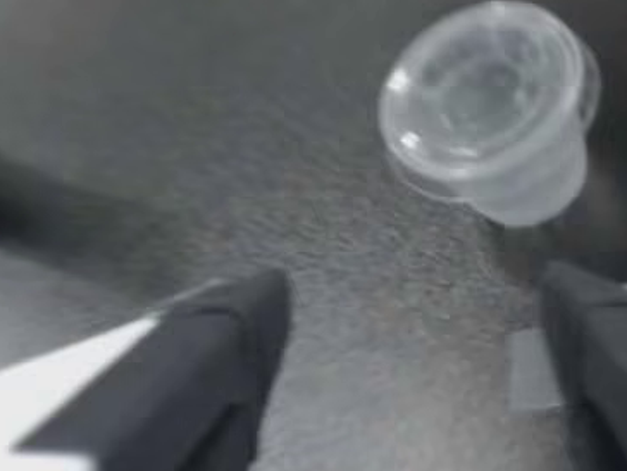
farthest of the point at (x=68, y=95) and the point at (x=612, y=88):
the point at (x=68, y=95)
depth of the point at (x=491, y=114):
222mm
measured depth of the point at (x=293, y=364):
251mm
camera-to-point at (x=37, y=375) distance:
87mm
the point at (x=198, y=99) depth from viewpoint:
320mm
the point at (x=410, y=156) range from camera:
223mm
